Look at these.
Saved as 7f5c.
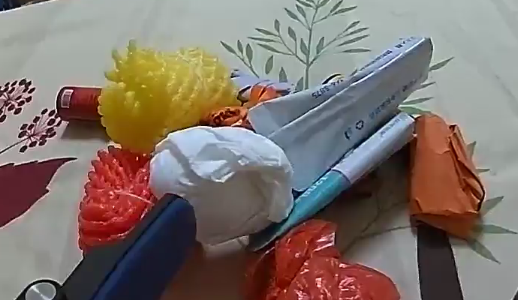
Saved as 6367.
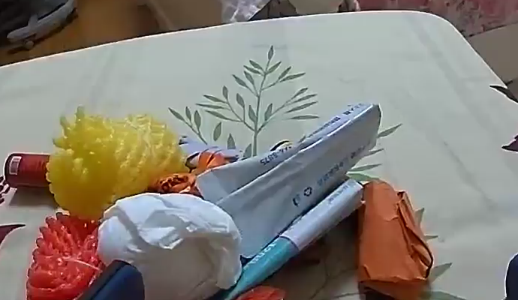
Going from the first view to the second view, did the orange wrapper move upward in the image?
no
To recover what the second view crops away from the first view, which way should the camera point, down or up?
down
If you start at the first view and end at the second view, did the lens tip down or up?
up
